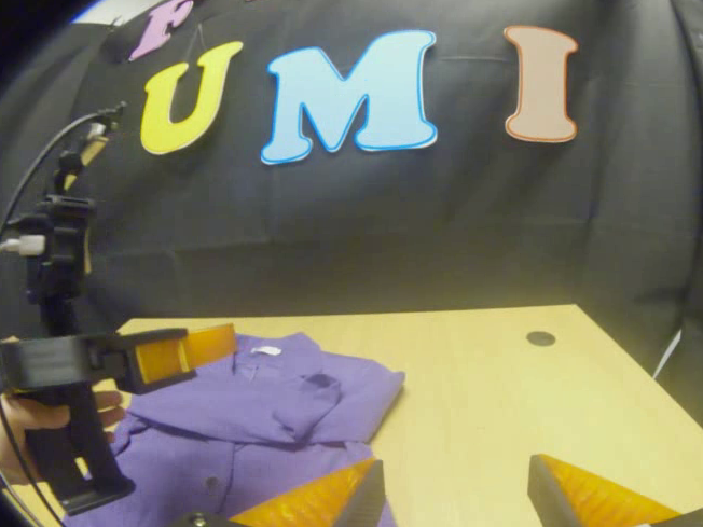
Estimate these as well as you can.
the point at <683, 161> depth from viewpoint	39.9 centimetres.
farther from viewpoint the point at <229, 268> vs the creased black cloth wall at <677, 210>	The point at <229, 268>.
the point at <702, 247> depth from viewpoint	39.8 centimetres.
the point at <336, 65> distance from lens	57.2 centimetres.
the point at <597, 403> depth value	31.4 centimetres.
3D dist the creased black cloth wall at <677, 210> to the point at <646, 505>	66.1 centimetres.
